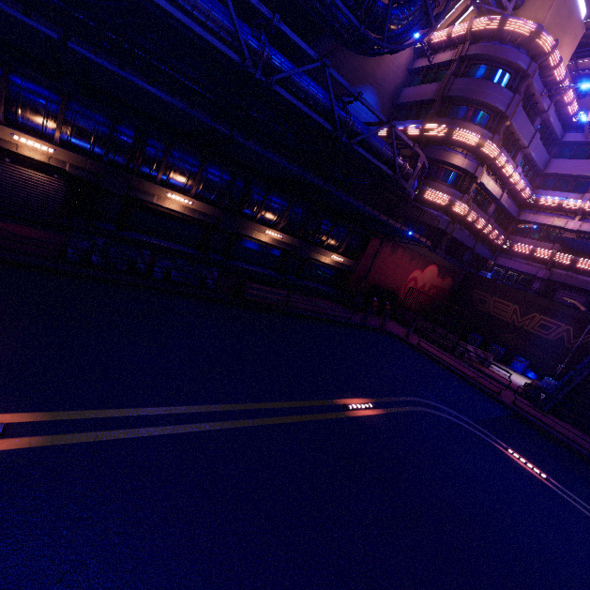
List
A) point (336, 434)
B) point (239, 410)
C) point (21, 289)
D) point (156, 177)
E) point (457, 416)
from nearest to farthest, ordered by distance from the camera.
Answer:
point (239, 410), point (336, 434), point (21, 289), point (457, 416), point (156, 177)

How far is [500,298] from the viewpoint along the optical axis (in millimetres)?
26126

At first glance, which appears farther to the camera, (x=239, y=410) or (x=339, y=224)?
(x=339, y=224)

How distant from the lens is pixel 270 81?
11883 millimetres

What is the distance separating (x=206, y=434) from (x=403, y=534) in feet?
12.1

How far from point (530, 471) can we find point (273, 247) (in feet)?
47.0

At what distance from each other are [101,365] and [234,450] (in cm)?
314

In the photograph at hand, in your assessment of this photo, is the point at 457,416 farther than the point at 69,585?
Yes

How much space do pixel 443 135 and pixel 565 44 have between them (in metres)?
13.0

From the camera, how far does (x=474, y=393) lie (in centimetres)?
1413

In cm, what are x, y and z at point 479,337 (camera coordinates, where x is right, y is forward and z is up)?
(1557, 2542, -357)

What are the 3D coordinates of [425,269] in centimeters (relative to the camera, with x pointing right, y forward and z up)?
(1085, 2507, 209)

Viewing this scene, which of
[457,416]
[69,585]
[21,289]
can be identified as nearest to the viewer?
[69,585]

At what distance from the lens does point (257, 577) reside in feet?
11.7

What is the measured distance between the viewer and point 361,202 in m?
19.0

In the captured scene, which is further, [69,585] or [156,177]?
[156,177]

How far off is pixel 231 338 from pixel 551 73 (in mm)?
32238

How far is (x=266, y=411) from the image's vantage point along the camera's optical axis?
662 cm

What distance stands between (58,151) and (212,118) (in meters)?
5.90

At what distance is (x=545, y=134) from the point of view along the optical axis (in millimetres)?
28093

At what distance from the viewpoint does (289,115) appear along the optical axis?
50.0 feet

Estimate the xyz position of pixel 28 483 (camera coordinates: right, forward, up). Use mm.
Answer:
(-3145, 3520, -2228)

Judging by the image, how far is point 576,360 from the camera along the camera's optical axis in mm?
21742
